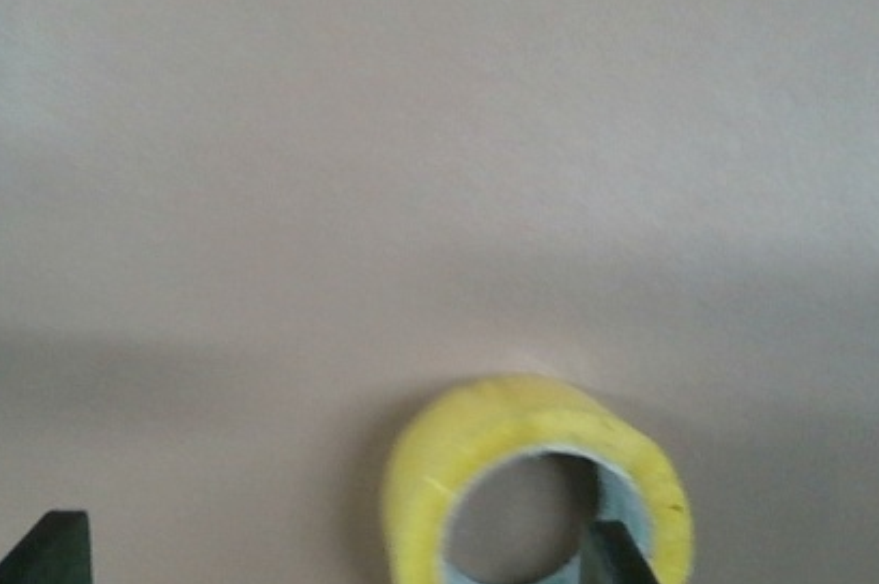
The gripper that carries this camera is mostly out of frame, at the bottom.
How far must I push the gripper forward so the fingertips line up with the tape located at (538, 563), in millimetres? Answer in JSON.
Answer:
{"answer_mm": 179}
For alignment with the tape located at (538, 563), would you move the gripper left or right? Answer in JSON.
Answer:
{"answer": "right"}
